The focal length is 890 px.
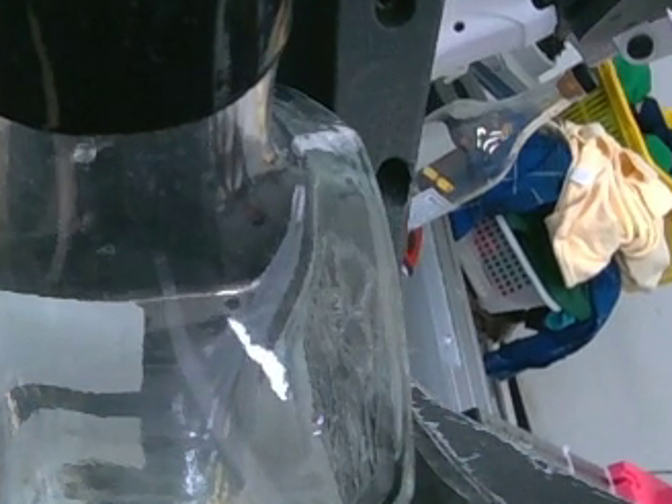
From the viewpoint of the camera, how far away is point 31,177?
7.6 cm

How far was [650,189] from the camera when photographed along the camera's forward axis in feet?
4.551

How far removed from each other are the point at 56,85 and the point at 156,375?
0.029 metres

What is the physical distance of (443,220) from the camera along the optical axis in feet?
3.536

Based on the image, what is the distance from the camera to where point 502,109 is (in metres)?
0.902

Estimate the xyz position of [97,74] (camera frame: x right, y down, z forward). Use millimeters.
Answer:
(-19, -14, 69)

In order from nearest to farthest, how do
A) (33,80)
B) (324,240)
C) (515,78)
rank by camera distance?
(33,80)
(324,240)
(515,78)

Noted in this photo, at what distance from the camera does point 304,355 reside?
89 mm

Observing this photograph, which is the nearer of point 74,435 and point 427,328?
point 74,435

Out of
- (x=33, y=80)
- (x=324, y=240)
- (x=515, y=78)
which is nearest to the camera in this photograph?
(x=33, y=80)

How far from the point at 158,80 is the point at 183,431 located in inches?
1.29

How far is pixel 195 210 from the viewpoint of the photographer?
8.2 cm

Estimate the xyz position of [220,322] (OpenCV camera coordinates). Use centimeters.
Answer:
(-1.1, 0.7, 8.5)

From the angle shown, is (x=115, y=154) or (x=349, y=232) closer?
(x=115, y=154)

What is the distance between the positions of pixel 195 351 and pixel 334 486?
0.063ft

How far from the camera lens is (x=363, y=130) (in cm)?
17.1

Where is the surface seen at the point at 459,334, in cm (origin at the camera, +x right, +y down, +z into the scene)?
(12.4, 8.6, 98.1)

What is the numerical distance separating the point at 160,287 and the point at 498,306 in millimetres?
1345

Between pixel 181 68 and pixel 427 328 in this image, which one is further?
pixel 427 328

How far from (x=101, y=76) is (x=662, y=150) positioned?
5.569 ft

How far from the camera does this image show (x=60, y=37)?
0.066m

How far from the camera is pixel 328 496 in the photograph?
0.289 feet
